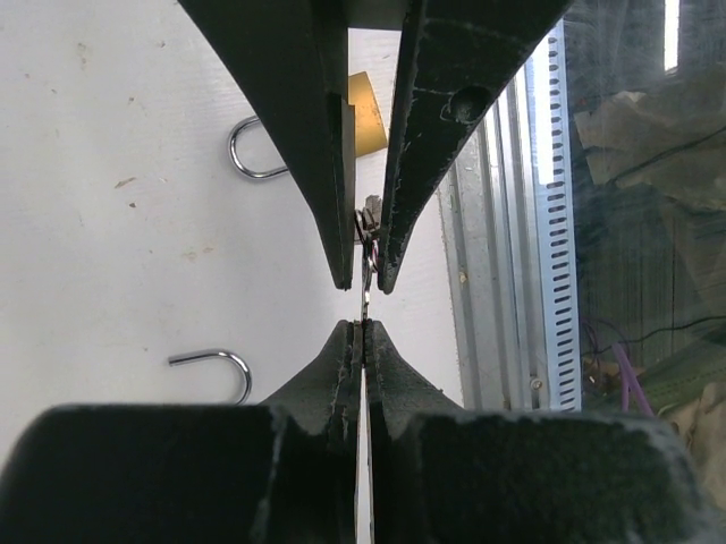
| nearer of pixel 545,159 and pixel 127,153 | Pixel 127,153. |
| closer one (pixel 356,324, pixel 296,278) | Pixel 356,324. |
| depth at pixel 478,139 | 0.370 metres. |
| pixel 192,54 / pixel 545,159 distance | 0.294 metres. |
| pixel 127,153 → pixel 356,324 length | 0.261 metres. |
